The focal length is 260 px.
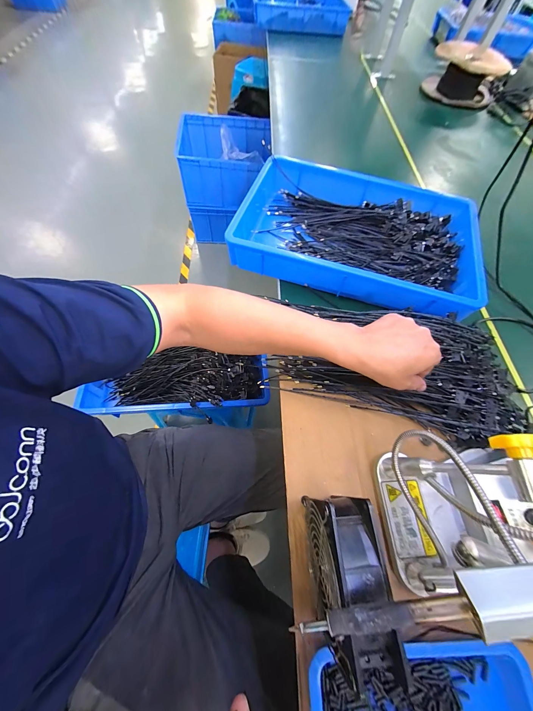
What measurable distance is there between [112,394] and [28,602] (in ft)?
1.641

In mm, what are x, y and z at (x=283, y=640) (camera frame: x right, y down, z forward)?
(27, 449, 406)

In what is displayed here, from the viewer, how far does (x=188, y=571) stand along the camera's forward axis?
1.638 ft

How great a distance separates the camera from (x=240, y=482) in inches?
18.50

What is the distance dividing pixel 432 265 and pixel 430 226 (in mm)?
125

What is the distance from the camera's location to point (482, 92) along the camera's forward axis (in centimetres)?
100.0

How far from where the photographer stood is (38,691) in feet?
0.924

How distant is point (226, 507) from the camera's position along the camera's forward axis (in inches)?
18.80

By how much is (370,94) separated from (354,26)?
110.6 centimetres

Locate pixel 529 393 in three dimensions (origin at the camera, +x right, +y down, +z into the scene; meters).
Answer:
(0.435, 0.063, 0.427)

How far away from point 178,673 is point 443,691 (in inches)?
12.22

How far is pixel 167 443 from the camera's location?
0.490m

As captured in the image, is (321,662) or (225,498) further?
(225,498)

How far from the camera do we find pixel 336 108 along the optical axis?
1.000 metres

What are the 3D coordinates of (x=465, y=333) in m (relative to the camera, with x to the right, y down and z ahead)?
(0.313, -0.034, 0.407)

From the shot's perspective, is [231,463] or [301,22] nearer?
[231,463]

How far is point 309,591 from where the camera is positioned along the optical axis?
0.271m

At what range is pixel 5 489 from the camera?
0.581ft

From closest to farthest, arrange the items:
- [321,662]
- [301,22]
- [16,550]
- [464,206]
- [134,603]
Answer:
[16,550]
[321,662]
[134,603]
[464,206]
[301,22]

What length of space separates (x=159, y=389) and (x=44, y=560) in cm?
43.1

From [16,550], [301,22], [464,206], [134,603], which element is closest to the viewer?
[16,550]

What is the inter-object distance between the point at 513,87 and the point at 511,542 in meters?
1.567

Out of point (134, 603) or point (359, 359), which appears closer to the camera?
point (359, 359)
